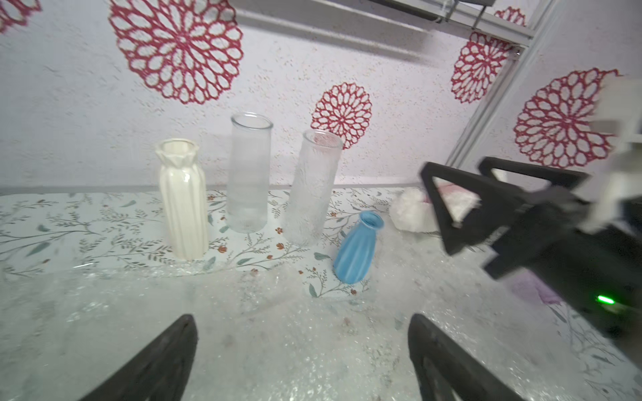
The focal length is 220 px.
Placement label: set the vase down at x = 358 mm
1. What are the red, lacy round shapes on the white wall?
They are flower-like decorations.
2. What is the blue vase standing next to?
A clear glass cylinder
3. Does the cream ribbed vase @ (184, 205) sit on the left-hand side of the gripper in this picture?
Yes
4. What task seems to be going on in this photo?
Robot grippers seem to be handling or arranging vases on a table.
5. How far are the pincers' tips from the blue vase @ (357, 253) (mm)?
275 millimetres
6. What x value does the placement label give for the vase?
358 mm
